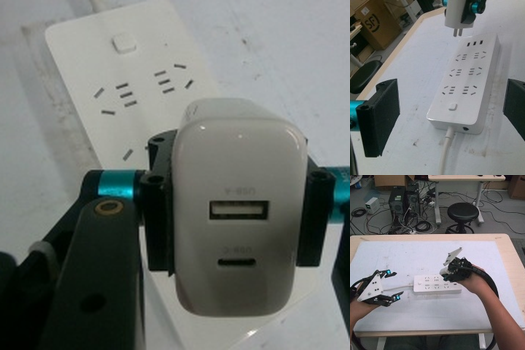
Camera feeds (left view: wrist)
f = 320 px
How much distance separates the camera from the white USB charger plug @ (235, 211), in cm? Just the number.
8

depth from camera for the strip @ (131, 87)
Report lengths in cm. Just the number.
20

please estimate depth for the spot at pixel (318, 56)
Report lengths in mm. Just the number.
259

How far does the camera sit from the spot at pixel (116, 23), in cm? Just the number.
21

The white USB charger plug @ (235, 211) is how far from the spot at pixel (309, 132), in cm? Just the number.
18

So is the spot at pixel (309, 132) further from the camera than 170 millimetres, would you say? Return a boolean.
True

